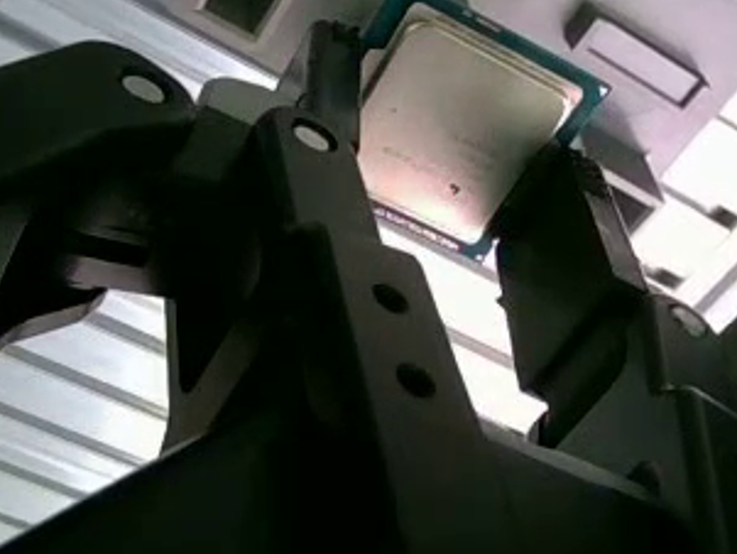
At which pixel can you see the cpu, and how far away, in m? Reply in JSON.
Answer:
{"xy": [466, 121], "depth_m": 0.151}

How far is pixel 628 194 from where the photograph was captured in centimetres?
37.7

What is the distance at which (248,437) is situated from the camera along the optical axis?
3.13 inches

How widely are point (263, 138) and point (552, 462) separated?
1.85 inches

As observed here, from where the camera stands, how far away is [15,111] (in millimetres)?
95

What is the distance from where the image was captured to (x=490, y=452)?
3.06 inches

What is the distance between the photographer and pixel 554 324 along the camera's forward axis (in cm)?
13.7

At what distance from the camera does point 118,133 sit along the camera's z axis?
0.326 feet

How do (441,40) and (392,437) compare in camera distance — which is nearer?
(392,437)

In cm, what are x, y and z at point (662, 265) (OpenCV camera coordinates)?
(13.7, -0.5, 45.2)

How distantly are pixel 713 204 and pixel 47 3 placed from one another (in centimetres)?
29.7

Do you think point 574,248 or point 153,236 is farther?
point 574,248

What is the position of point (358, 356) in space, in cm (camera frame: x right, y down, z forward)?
(-0.1, 0.6, 8.0)

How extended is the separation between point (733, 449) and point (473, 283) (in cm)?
36.5

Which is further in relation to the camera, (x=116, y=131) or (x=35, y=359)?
(x=35, y=359)

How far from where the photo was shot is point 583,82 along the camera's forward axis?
144 mm

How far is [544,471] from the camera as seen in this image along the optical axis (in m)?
0.087

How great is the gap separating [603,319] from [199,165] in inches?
2.18
